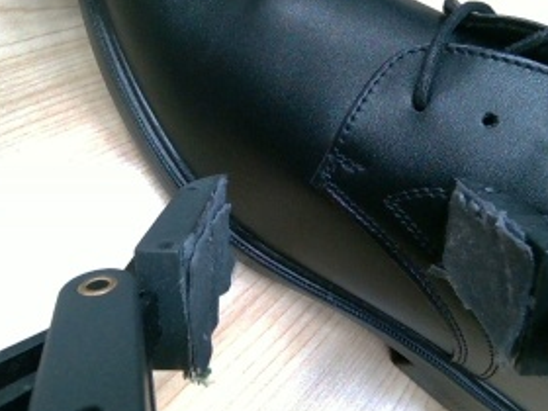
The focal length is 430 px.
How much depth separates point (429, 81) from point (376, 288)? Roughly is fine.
Behind point (429, 81), at a greater camera distance, sits point (376, 288), by 0.03 m.
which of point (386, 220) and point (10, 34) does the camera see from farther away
Of point (386, 220) and point (10, 34), the one sitting further away is point (10, 34).
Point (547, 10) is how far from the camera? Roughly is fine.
Seen from the camera, point (547, 10) lies at a depth of 0.28 m.
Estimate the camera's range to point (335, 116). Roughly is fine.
The range from the camera to point (335, 116) is 0.10 m.
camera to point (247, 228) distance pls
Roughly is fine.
In this image, the depth of point (247, 228) is roughly 0.15 m.
